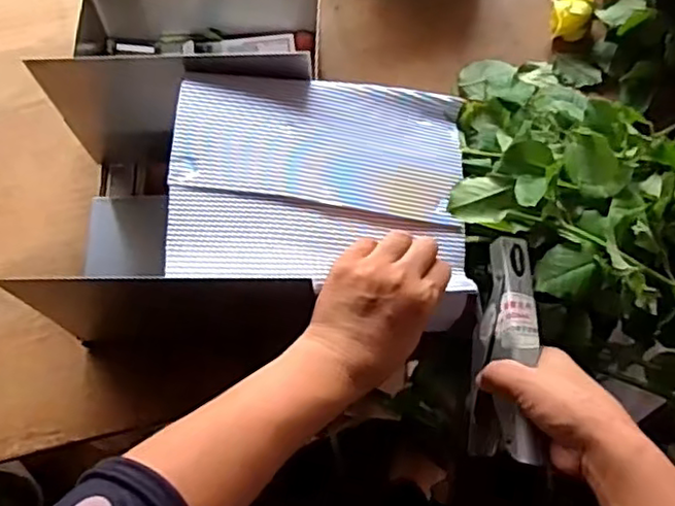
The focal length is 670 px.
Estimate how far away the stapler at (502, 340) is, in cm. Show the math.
Edges: (505, 235), (512, 458)
True span ≈ 15.2 cm
Span in pixels = √((512 - 505)² + (458 - 235)²) = 223 px
Depth = focal length × true span / span in pixels = 670 × 15.2 / 223 = 45.7 cm
